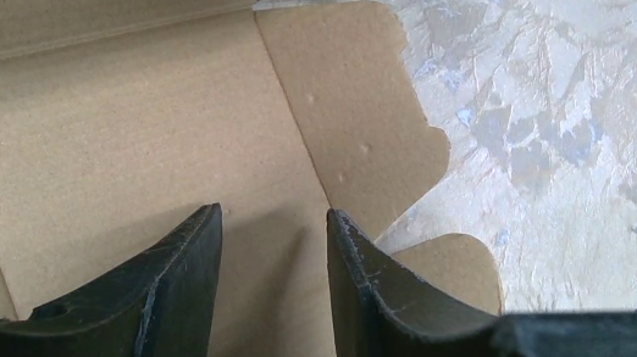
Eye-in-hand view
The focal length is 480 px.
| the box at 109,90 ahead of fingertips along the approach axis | 30 millimetres |
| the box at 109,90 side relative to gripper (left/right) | left |
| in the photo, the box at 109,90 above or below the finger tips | above |
